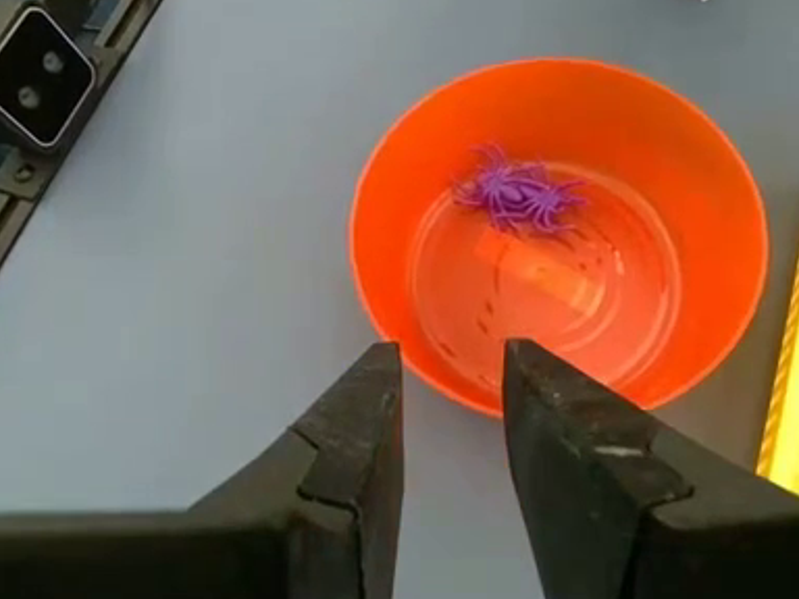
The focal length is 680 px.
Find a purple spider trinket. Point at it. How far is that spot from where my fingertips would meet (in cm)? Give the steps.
Where the fingertips would meet: at (447, 384), depth ~ 10.9 cm
Purple spider trinket: at (508, 188), depth ~ 24.1 cm
Ahead = object depth - fingertip depth = 24.1 - 10.9 = 13.2 cm
Right of the fingertips ~ 3.5 cm
Down from the fingertips ~ -4.7 cm
Straight-line distance = sqrt(ahead**2 + right**2 + down**2) = sqrt(13.2**2 + 3.5**2 + (-4.7)**2) = 14.4 cm
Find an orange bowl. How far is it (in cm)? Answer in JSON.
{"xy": [629, 290], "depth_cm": 22.7}
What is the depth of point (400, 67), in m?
0.283
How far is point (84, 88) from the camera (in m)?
0.282
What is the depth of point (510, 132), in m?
0.238
